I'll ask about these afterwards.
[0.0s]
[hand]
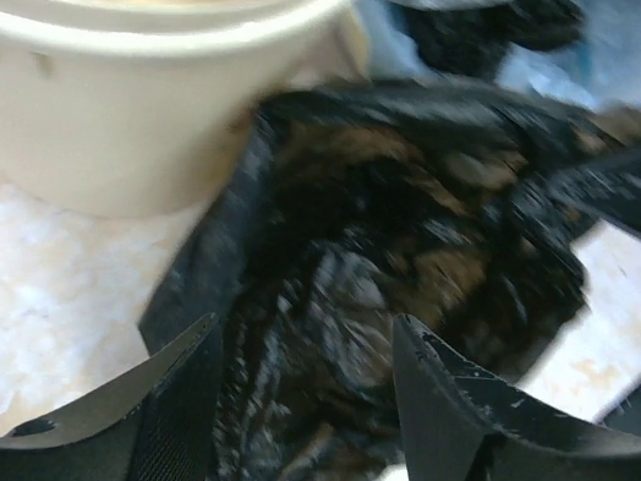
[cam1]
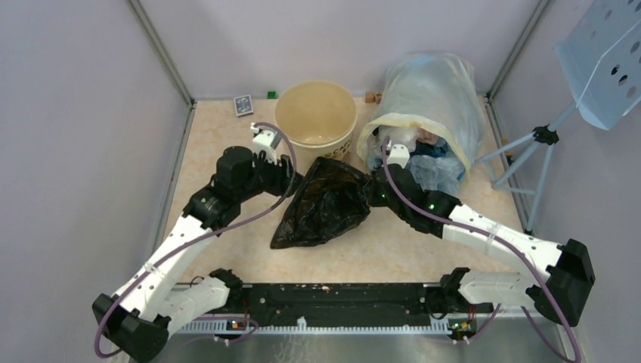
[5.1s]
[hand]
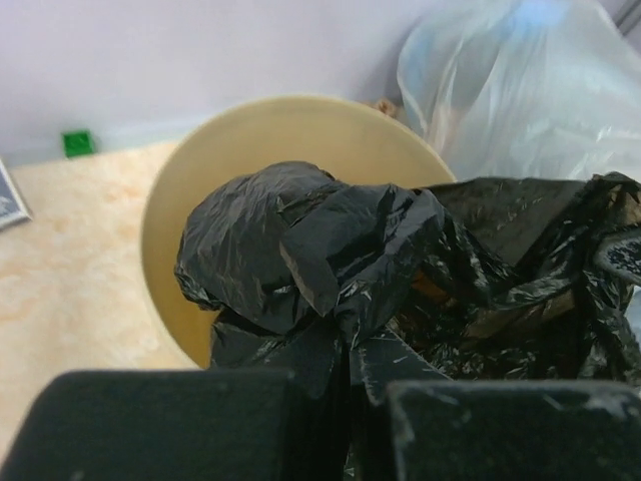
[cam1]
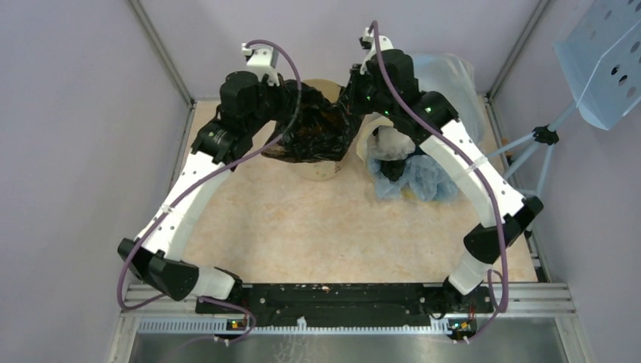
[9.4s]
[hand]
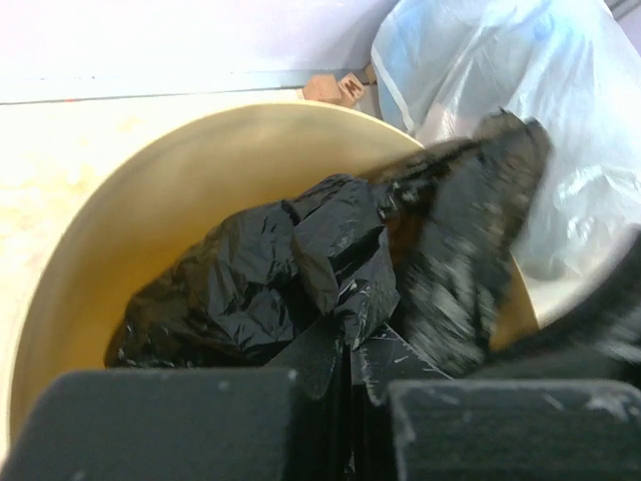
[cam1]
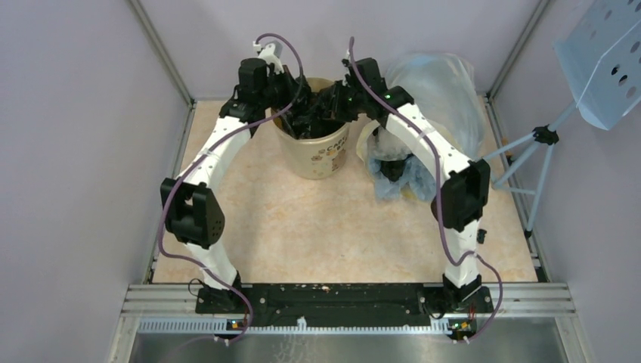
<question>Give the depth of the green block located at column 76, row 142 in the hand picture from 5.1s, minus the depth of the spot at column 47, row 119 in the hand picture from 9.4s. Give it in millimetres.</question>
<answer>173</answer>
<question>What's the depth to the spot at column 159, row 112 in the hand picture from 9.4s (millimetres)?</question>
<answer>435</answer>
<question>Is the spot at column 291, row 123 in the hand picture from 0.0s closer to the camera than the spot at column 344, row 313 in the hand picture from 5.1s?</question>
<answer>no</answer>
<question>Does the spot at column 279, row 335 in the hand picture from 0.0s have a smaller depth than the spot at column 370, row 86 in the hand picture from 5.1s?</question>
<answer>yes</answer>
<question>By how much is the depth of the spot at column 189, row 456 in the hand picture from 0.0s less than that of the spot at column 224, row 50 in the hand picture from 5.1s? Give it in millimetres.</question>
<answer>419</answer>
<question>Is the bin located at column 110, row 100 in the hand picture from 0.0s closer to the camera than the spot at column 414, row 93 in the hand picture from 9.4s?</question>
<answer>yes</answer>
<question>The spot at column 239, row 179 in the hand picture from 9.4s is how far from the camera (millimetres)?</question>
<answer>212</answer>
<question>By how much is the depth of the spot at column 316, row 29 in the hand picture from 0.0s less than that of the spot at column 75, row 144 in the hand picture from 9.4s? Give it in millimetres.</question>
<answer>192</answer>
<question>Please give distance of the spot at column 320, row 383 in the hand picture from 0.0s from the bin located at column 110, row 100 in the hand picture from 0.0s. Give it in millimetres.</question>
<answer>183</answer>
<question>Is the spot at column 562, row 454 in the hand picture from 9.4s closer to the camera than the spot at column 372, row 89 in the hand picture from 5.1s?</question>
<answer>yes</answer>
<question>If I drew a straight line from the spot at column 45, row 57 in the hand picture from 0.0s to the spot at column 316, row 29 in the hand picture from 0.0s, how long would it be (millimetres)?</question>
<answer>95</answer>
